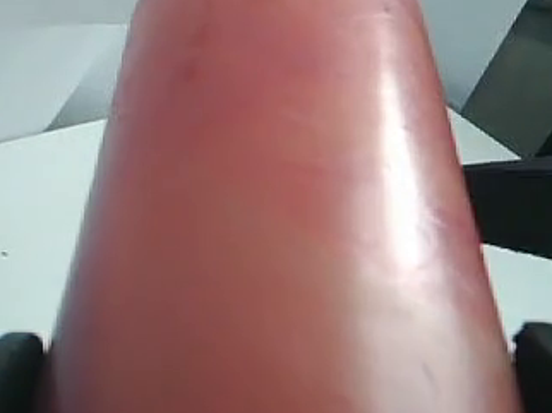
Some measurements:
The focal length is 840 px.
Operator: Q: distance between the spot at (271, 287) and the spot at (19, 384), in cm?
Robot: roughly 3.5 cm
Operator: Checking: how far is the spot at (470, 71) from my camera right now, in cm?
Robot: roughly 99.0 cm
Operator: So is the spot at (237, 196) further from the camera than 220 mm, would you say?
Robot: no
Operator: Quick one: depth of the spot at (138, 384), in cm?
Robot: roughly 9.1 cm
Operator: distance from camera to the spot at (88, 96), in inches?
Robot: roughly 23.4 in
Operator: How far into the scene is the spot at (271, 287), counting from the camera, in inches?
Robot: roughly 3.7 in
